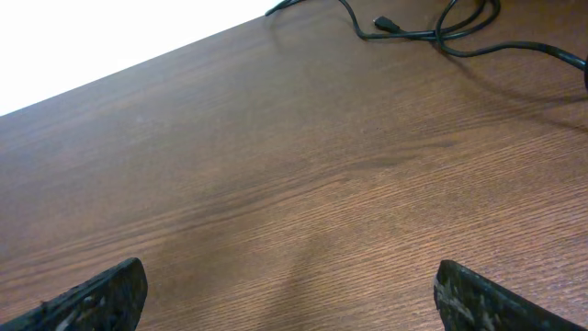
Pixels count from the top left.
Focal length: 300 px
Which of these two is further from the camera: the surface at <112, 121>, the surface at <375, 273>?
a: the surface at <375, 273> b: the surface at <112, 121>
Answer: b
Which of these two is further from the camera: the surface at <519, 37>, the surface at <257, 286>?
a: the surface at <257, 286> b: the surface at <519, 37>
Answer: b
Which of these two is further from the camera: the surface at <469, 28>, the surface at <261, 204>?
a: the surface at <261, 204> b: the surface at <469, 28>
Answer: b
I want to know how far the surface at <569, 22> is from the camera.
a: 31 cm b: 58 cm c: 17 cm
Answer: a
